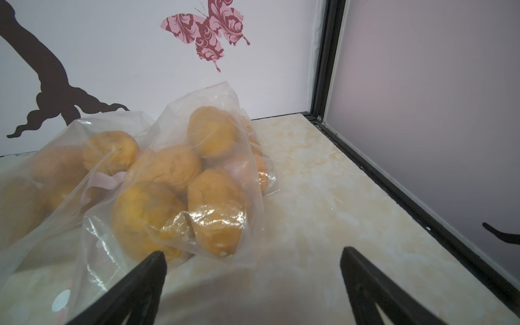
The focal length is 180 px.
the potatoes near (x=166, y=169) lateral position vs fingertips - left: 4 inches
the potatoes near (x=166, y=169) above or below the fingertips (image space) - above
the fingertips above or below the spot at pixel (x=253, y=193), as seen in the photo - below
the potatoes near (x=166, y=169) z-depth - 8 inches
